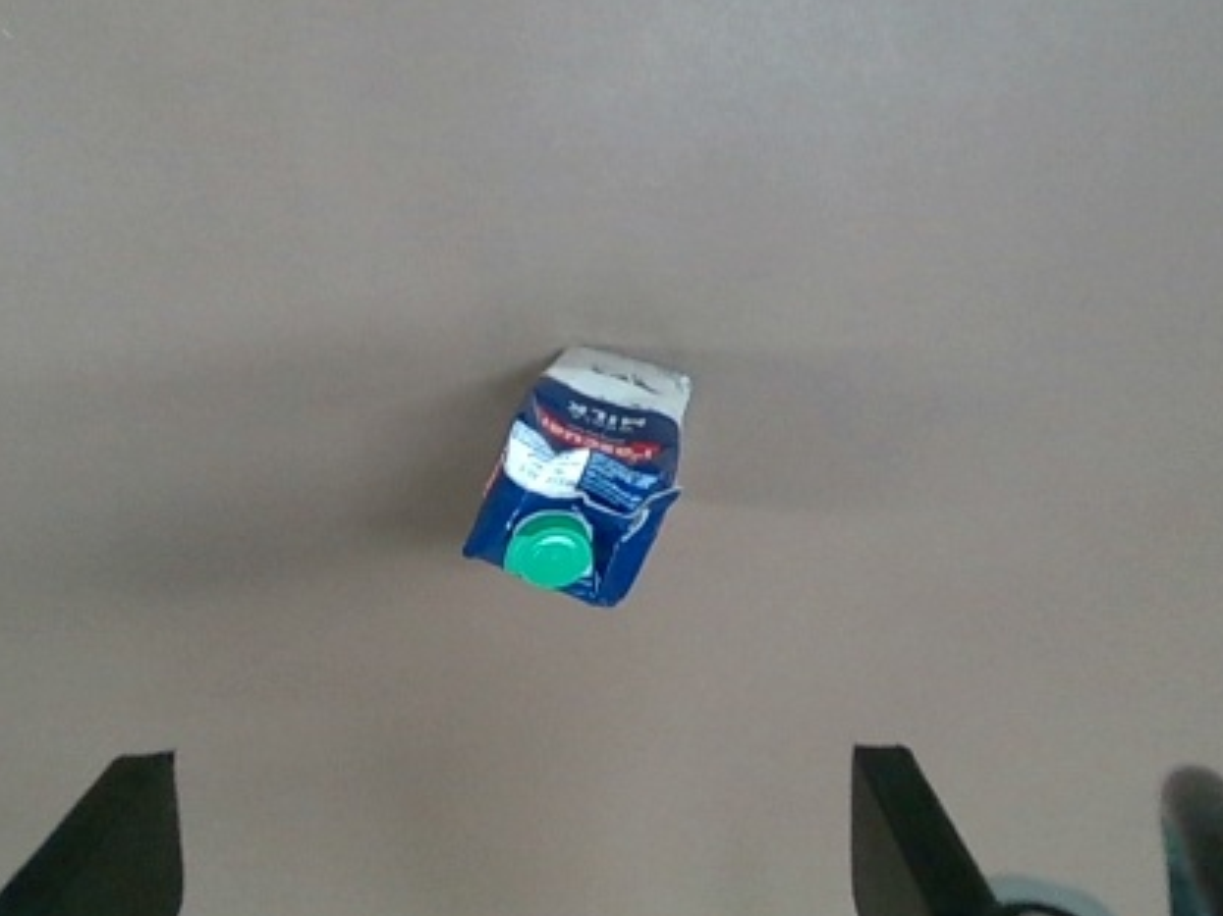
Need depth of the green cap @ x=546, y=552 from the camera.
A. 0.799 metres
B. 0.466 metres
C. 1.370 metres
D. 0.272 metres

B

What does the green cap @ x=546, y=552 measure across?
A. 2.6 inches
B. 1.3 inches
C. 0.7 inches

B

